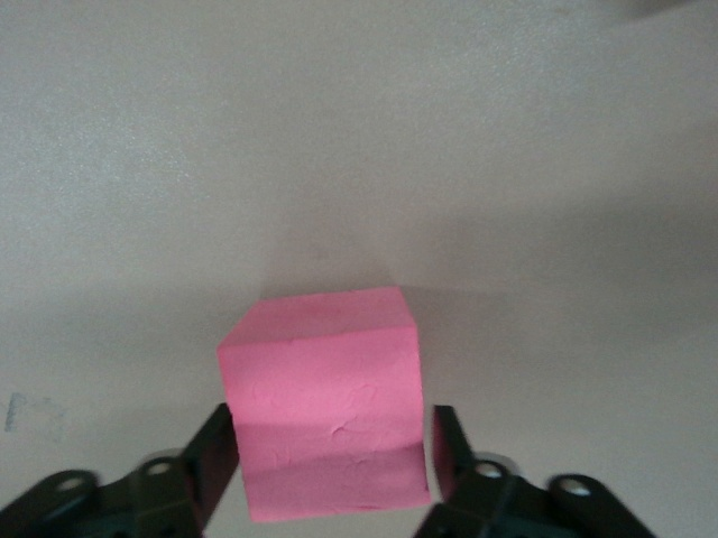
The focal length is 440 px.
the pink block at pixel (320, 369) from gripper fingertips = 5.1 cm
